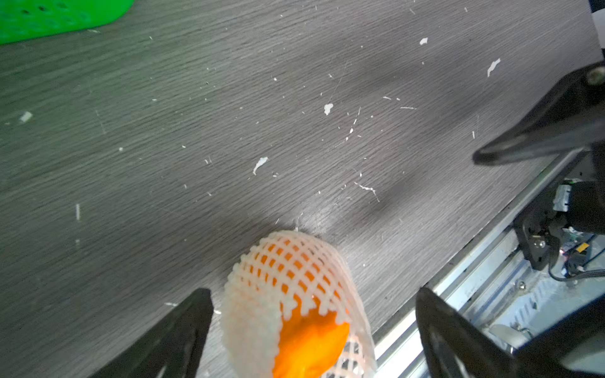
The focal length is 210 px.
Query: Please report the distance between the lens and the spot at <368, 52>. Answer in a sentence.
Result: Its depth is about 0.201 meters.
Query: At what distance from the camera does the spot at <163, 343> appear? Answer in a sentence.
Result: It's about 0.067 meters away.
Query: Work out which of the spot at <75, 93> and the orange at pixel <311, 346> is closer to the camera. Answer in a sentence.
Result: The orange at pixel <311, 346> is nearer.
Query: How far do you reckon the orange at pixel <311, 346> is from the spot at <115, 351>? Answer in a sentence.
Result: They're about 0.129 meters apart.
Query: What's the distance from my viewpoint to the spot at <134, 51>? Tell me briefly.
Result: Depth: 0.139 meters.
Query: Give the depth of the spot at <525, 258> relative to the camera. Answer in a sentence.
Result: I'd say 0.269 meters.
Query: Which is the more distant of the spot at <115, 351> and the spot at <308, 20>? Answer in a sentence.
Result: That would be the spot at <308, 20>.
